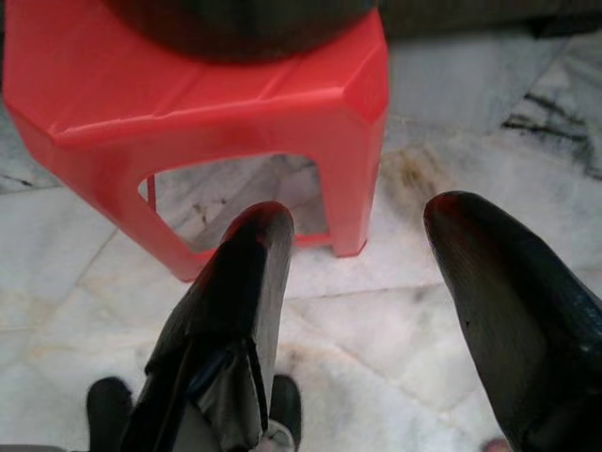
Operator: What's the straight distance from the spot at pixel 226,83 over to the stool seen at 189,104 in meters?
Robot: 0.027 meters
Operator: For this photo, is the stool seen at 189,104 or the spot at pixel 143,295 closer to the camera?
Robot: the stool seen at 189,104
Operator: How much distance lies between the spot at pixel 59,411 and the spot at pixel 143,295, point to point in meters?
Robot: 0.218 meters
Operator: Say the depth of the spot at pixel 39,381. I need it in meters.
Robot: 0.619 meters
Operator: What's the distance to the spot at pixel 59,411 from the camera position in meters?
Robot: 0.607 meters
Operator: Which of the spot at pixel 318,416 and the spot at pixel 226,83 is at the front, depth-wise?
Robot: the spot at pixel 226,83
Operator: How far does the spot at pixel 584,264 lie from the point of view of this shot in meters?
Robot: 0.643 meters
